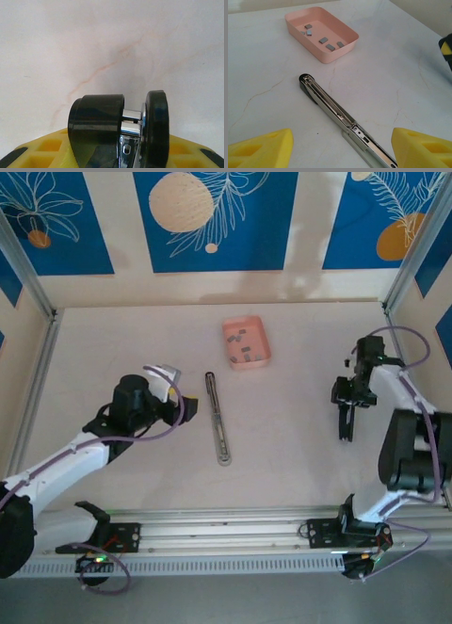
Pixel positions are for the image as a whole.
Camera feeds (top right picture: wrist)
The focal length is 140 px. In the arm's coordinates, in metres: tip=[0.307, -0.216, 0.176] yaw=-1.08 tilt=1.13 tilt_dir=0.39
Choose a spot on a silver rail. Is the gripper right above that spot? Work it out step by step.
Silver rail: at (333, 107)
Where the gripper would land: (321, 167)
Error right in the picture ≈ 0.011 m
Error up in the picture ≈ 0.094 m
Picture right, in the arm's axes = (cos(yaw), sin(yaw)) = (cos(-1.08), sin(-1.08)) = (0.471, -0.882)
Picture up, in the arm's axes = (-sin(yaw), cos(yaw)) = (0.882, 0.471)
Move = error right × picture right + error up × picture up = 0.011 × (0.471, -0.882) + 0.094 × (0.882, 0.471) = (0.088, 0.035) m
New position = tip + move = (0.307, -0.216) + (0.088, 0.035) = (0.395, -0.181) m
Distance to move = √(0.088² + 0.035²) = 0.095 m
Lined up (within 0.02 m)? 0.095 ≥ 0.02, so no
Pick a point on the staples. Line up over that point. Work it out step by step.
Staples: at (330, 47)
Where the gripper would land: (321, 167)
Error right in the picture ≈ -0.002 m
Error up in the picture ≈ 0.283 m
Picture right, in the arm's axes = (cos(yaw), sin(yaw)) = (cos(-1.08), sin(-1.08)) = (0.471, -0.882)
Picture up, in the arm's axes = (-sin(yaw), cos(yaw)) = (0.882, 0.471)
Move = error right × picture right + error up × picture up = -0.002 × (0.471, -0.882) + 0.283 × (0.882, 0.471) = (0.249, 0.135) m
New position = tip + move = (0.307, -0.216) + (0.249, 0.135) = (0.556, -0.081) m
Distance to move = √(0.249² + 0.135²) = 0.283 m
Lined up before moving (within 0.02 m)? 0.283 ≥ 0.02, so no
